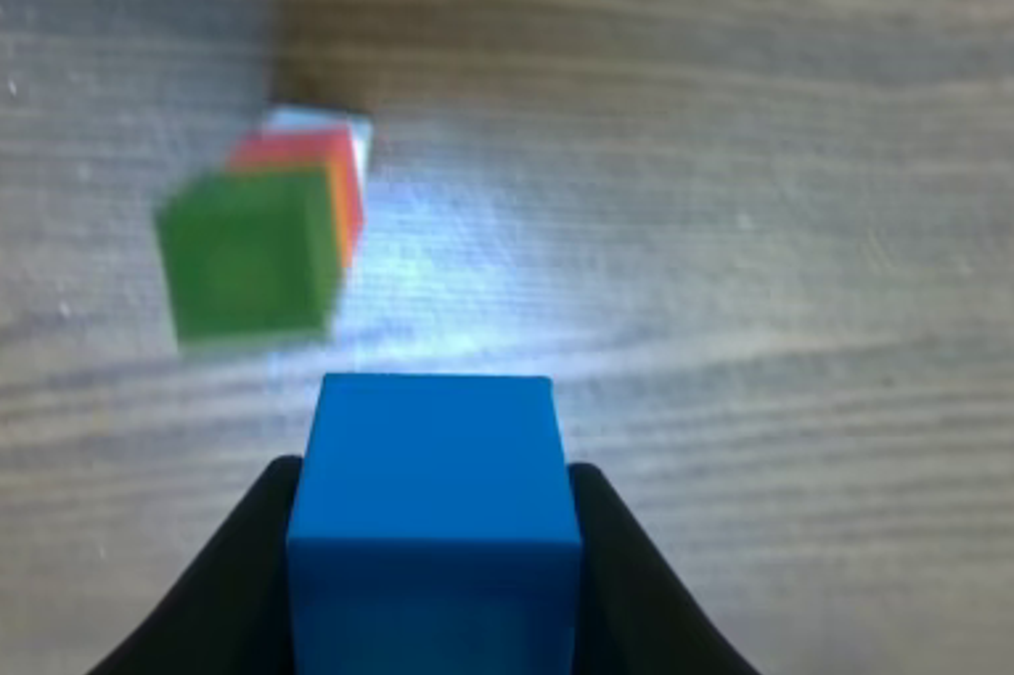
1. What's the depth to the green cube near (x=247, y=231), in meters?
It's about 0.141 meters away.
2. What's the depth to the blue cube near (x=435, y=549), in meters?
It's about 0.081 meters away.
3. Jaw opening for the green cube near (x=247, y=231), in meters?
Around 0.029 meters across.
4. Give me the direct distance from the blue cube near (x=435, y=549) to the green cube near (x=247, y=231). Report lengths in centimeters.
7.4 centimeters
